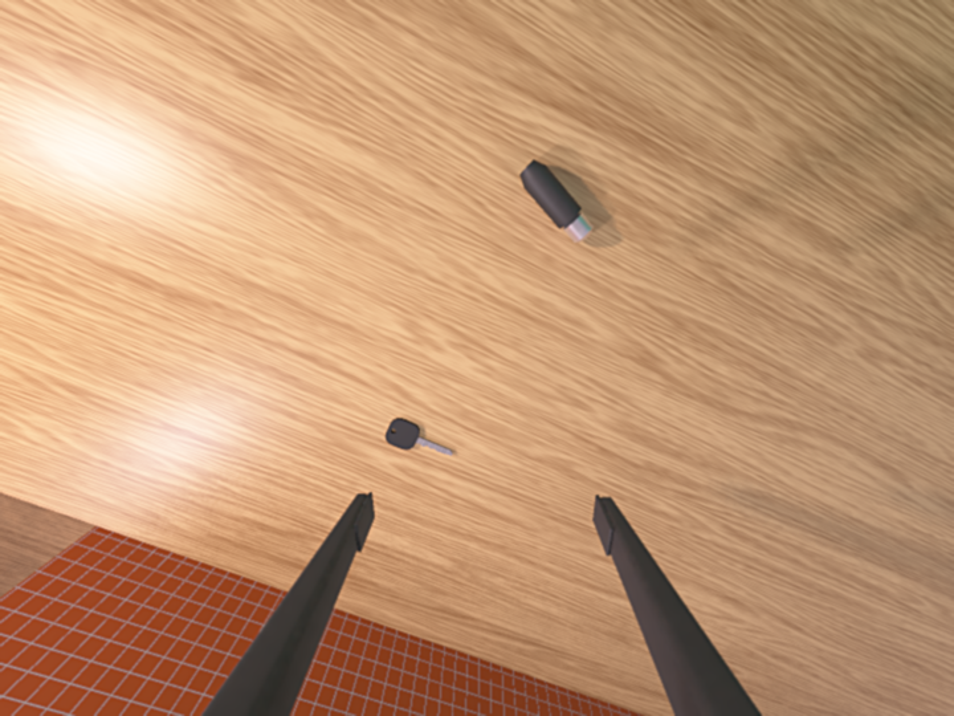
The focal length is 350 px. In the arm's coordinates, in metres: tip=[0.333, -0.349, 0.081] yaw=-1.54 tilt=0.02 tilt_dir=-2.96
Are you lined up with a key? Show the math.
Key: at (410, 436)
Spot straight below the gripper: (483, 383)
Gap right in the image ~ -0.054 m
Gap up in the image ~ -0.042 m
Image right, in the arm's axes = (cos(yaw), sin(yaw)) = (cos(-1.54), sin(-1.54)) = (0.031, -1.000)
Image up, in the arm's axes = (-sin(yaw), cos(yaw)) = (1.000, 0.031)
Move = gap right * image right + gap up * image up = -0.054 * (0.031, -1.000) + (-0.042) * (1.000, 0.031) = (-0.044, 0.053) m
New position = tip + move = (0.333, -0.349) + (-0.044, 0.053) = (0.289, -0.296) m
Length of the move = sqrt((-0.044)**2 + 0.053**2) = 0.069 m
Lined up (within 0.02 m)? 0.069 >= 0.02, so no
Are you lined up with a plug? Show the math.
Plug: at (555, 200)
Spot straight below the gripper: (483, 383)
Gap right in the image ~ 0.039 m
Gap up in the image ~ 0.116 m
Image right, in the arm's axes = (cos(yaw), sin(yaw)) = (cos(-1.54), sin(-1.54)) = (0.031, -1.000)
Image up, in the arm's axes = (-sin(yaw), cos(yaw)) = (1.000, 0.031)
Move = gap right * image right + gap up * image up = 0.039 * (0.031, -1.000) + 0.116 * (1.000, 0.031) = (0.117, -0.035) m
New position = tip + move = (0.333, -0.349) + (0.117, -0.035) = (0.450, -0.384) m
Length of the move = sqrt(0.117**2 + (-0.035)**2) = 0.122 m
Lined up (within 0.02 m)? 0.122 >= 0.02, so no
